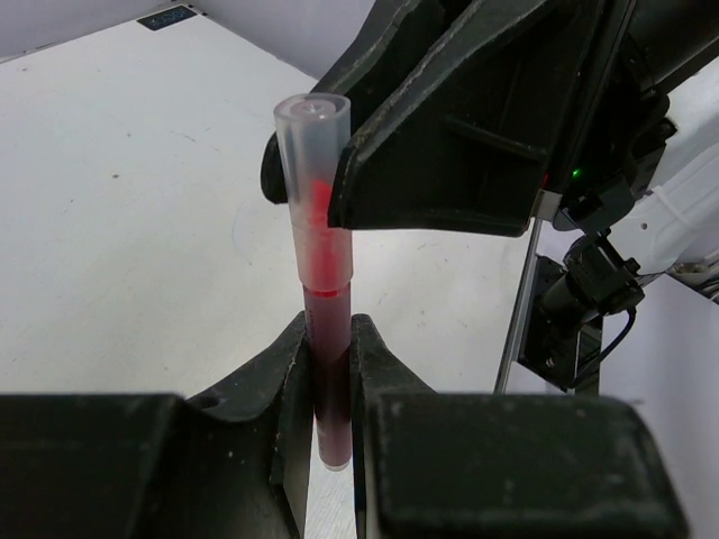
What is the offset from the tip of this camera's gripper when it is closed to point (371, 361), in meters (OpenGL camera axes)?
(0.010, -0.003, 0.050)

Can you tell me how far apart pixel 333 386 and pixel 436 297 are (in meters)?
0.428

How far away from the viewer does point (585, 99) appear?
0.136m

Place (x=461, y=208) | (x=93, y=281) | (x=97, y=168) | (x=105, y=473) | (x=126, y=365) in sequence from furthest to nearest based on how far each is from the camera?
1. (x=97, y=168)
2. (x=93, y=281)
3. (x=126, y=365)
4. (x=461, y=208)
5. (x=105, y=473)

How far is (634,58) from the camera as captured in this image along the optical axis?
180mm

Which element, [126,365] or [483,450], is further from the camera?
[126,365]

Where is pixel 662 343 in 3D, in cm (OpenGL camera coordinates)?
(44.8, -10.0, -62.8)

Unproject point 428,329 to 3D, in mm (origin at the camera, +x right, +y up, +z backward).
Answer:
(88, -63, -501)

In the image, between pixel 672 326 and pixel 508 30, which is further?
pixel 672 326

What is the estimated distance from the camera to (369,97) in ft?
0.336

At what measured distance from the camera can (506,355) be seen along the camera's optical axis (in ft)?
1.695

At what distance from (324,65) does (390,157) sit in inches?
30.45

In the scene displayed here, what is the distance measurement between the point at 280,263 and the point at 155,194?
0.159 metres

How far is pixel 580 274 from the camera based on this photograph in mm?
492

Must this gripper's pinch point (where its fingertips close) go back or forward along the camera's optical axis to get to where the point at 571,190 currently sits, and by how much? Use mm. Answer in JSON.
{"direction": "forward", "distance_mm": 88}

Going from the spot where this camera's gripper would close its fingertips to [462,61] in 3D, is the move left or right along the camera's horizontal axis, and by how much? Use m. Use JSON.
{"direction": "right", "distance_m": 0.029}

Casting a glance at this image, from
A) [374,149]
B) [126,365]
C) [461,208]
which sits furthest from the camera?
[126,365]

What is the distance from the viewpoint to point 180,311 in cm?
41.7

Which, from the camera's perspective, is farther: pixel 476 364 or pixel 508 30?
pixel 476 364

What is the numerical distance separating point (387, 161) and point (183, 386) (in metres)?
0.352

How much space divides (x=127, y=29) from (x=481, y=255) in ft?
2.024

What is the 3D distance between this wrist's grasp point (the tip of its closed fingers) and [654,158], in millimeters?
214

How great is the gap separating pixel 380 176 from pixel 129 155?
514mm

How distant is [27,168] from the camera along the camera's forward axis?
17.81 inches

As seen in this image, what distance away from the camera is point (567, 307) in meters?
0.532

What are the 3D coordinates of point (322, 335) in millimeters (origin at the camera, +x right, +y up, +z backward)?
(-7, -15, -109)

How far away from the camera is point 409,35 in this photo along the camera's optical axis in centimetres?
11.0
